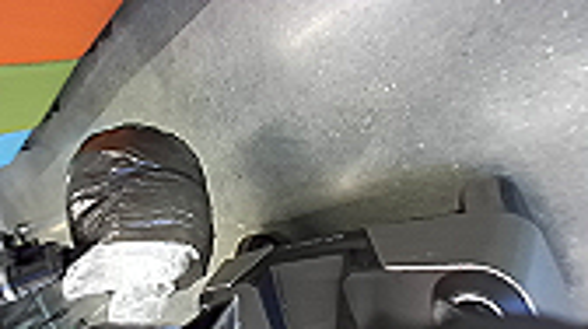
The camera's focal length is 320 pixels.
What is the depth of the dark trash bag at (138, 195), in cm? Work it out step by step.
True size ≈ 22.8 cm
Opposite edges: (72, 170), (213, 224)
Apparent size = √((213 − 72)² + (224 − 170)²) = 151 px
Depth = focal length × true size / apparent size = 320 × 22.8 / 151 = 48.3 cm
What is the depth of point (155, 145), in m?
0.511
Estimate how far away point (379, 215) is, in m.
0.706
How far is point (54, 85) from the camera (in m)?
1.082
